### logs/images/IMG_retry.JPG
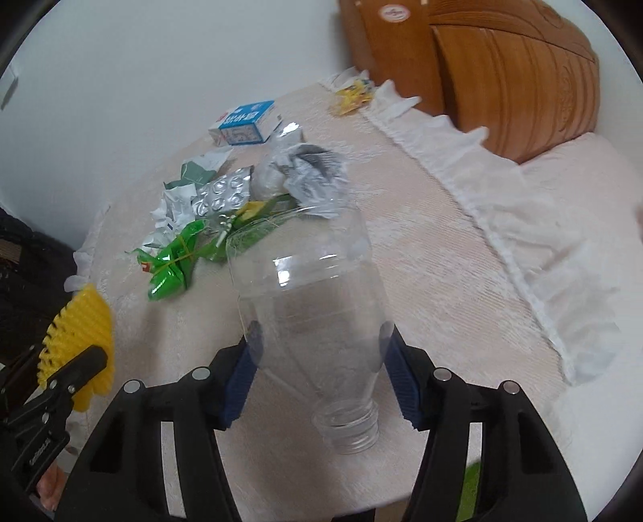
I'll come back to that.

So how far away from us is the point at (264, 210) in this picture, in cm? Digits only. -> 21.0
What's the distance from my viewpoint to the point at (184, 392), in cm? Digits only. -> 6.3
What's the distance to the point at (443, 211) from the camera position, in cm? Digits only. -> 19.7
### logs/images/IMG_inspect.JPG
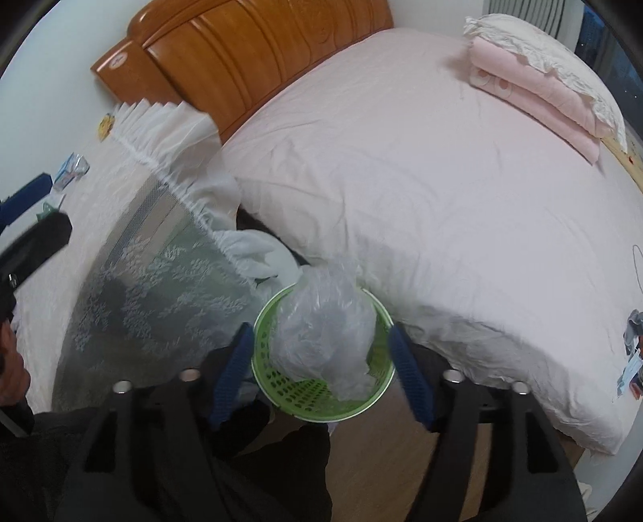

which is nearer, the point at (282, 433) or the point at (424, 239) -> point at (424, 239)
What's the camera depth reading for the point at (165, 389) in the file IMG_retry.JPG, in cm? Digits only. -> 6.6
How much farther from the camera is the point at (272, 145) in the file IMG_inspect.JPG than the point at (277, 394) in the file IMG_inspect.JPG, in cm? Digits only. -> 21.8
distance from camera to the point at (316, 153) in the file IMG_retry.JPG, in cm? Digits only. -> 19.0
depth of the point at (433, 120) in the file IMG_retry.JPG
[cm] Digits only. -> 25.3
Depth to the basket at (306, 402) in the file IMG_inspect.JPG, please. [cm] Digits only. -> 43.8
